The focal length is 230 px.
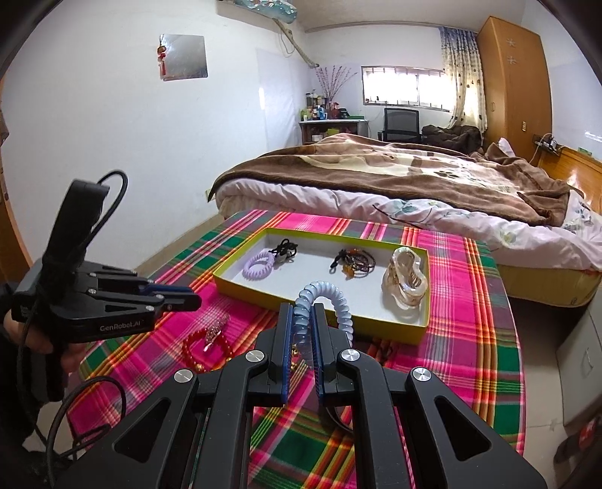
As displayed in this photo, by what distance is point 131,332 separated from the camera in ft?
0.381

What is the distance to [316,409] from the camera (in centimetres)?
17.5

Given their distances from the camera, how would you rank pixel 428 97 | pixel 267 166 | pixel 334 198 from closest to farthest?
pixel 334 198 < pixel 267 166 < pixel 428 97

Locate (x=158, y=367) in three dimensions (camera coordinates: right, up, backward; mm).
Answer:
(-167, -137, -214)

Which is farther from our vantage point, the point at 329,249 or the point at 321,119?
the point at 321,119

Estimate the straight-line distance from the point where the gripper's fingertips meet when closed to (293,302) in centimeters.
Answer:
12.5

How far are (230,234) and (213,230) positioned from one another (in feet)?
0.181

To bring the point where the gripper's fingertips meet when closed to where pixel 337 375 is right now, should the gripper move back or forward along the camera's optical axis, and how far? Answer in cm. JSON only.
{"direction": "back", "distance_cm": 5.6}

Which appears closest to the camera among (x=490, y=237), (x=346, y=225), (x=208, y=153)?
(x=346, y=225)

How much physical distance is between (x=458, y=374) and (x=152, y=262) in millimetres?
1592

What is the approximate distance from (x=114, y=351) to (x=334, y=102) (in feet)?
10.291

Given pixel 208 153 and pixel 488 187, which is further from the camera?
pixel 208 153

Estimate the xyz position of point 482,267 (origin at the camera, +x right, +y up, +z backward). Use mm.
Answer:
(313, -26, -303)

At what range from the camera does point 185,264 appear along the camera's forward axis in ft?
1.305

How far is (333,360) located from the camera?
0.078 metres

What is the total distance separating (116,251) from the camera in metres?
1.071

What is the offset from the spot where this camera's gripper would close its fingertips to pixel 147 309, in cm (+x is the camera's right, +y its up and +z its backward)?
(-10.9, -0.4, -0.7)

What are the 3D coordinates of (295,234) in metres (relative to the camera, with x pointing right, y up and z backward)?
(-0.006, 0.030, -0.398)

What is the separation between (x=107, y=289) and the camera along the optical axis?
0.156 m

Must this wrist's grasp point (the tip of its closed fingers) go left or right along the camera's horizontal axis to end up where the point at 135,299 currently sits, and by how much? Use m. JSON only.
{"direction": "left", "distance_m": 0.127}

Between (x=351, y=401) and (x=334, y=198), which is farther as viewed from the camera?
(x=334, y=198)

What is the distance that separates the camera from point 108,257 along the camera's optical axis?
101.6 cm

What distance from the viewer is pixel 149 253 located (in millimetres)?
1284

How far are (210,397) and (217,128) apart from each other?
1.868 m

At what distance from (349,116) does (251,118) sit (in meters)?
1.310

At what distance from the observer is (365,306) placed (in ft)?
0.902

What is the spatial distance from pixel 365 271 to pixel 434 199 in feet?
1.764
